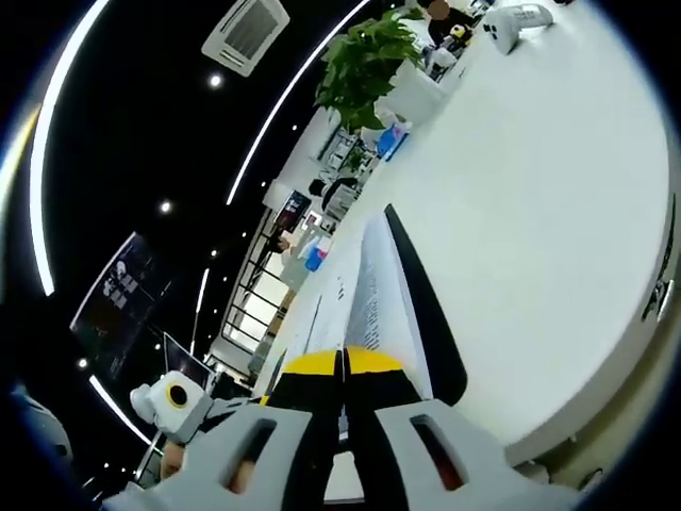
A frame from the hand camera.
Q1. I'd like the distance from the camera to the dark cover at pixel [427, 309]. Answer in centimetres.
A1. 11.4 cm.

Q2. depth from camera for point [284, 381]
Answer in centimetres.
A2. 7.5 cm.

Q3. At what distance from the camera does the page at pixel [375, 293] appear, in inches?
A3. 7.0 in.

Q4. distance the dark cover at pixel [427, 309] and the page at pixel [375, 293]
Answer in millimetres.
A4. 68 mm.

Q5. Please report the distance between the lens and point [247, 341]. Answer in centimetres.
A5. 534.1 cm.

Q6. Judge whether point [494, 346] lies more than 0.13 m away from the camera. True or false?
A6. False.

